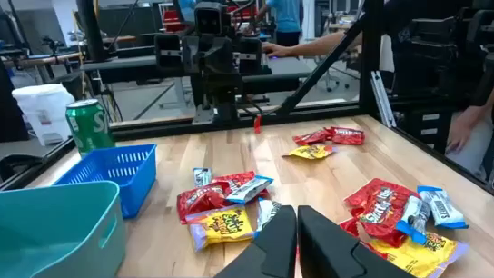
Question: What distance along the pointing axis separates the jaws from the teal bin seen at (x=52, y=228), in mm? Leave out the unit.
Answer: 204

Question: From the wrist camera, does the teal bin seen at (x=52, y=228) show up left or right of the gripper?
Answer: left

Question: Find how much the teal bin seen at (x=52, y=228) is above or below the end effector axis, per the wrist camera. Measure in mm. Leave out the unit. Positive means down.
Answer: 133

